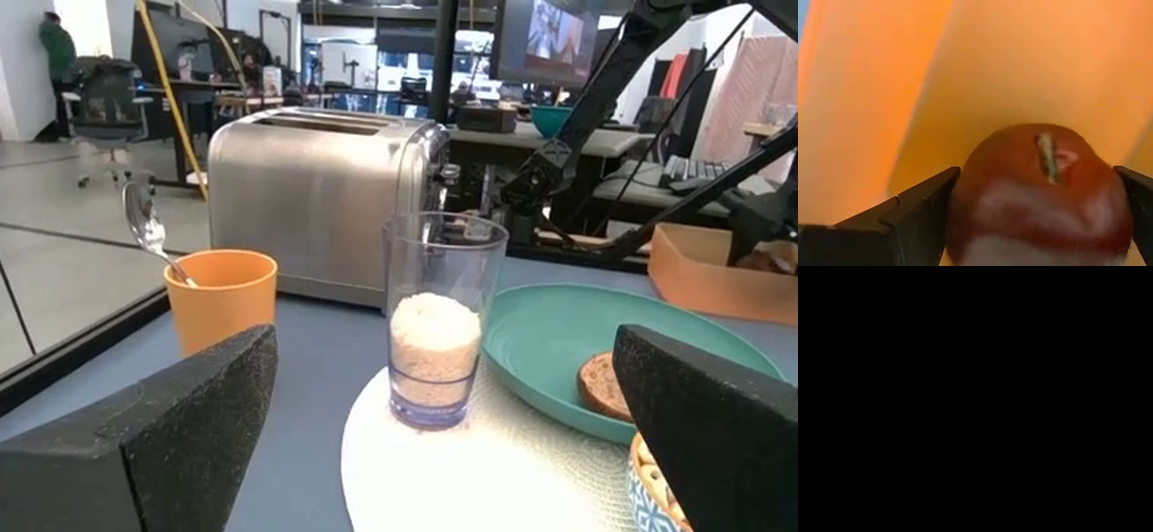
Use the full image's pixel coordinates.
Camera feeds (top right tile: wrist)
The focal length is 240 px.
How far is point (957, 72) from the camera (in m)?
0.098
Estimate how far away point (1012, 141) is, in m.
0.085
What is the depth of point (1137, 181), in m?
0.086
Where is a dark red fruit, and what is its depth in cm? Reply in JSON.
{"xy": [1041, 196], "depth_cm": 7.2}
